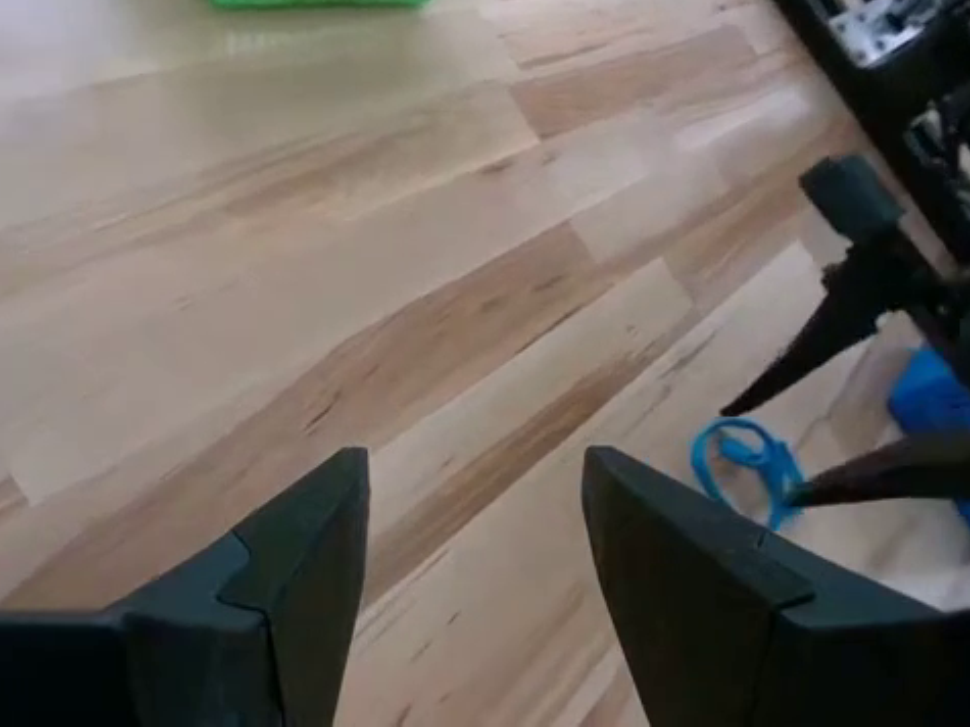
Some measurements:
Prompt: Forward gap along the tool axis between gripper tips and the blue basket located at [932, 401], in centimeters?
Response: 28.5 centimeters

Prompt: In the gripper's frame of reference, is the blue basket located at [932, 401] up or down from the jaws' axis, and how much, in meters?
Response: 0.107 meters down

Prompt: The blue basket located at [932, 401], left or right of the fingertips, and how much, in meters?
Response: 0.309 meters right

